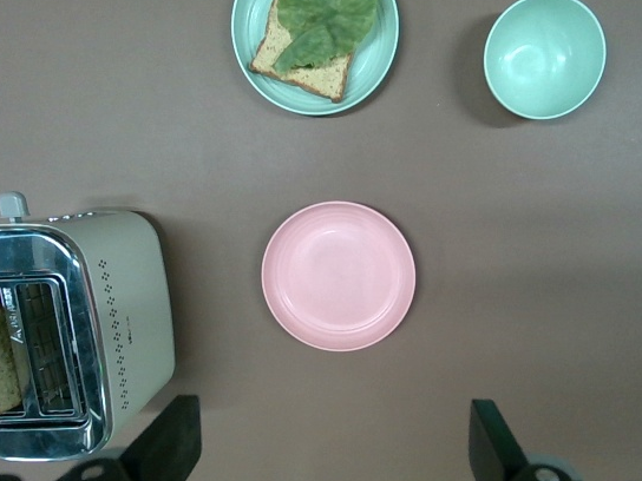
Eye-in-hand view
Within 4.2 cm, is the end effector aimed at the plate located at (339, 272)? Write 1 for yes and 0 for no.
1
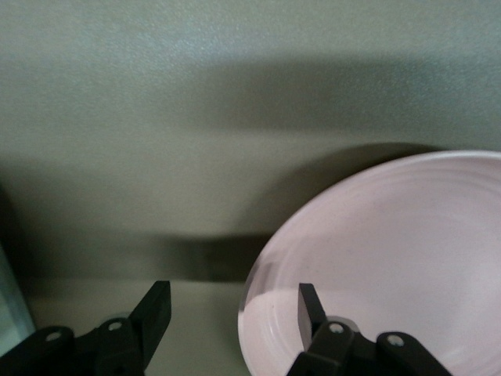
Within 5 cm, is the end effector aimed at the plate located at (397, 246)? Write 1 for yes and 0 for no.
0
